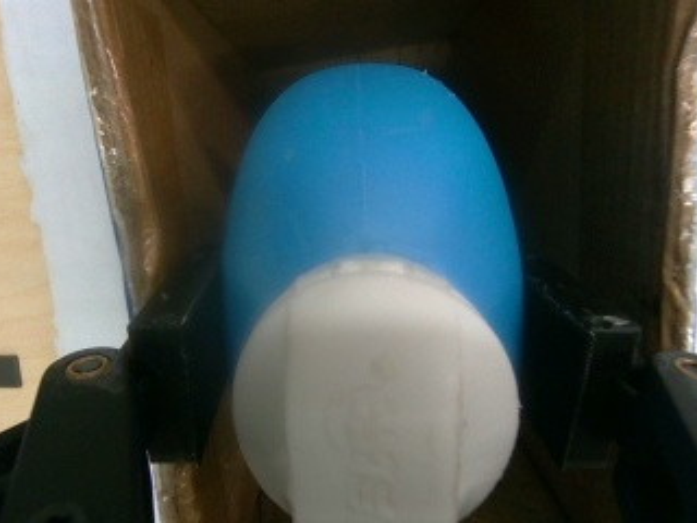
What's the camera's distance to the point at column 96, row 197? 25.2 cm.
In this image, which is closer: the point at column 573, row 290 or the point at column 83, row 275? The point at column 573, row 290.
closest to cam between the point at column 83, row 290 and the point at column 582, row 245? The point at column 582, row 245.
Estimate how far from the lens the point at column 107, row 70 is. 8.2 cm.
